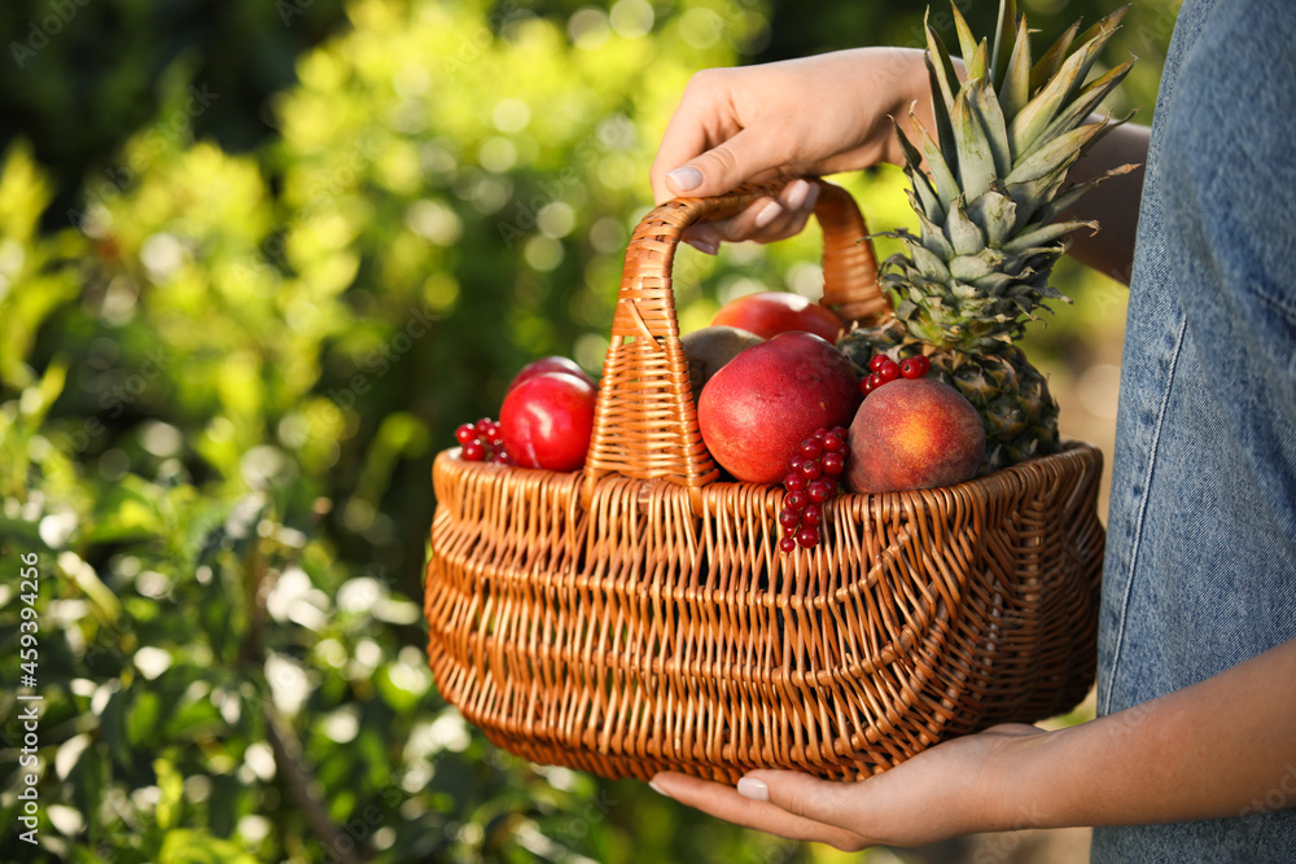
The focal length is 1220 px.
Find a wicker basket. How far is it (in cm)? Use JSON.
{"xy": [710, 583], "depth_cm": 60.7}
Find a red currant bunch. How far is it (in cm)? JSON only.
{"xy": [810, 487], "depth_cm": 59.2}
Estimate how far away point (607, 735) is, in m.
0.641
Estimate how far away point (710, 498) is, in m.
0.609
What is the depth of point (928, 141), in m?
0.635
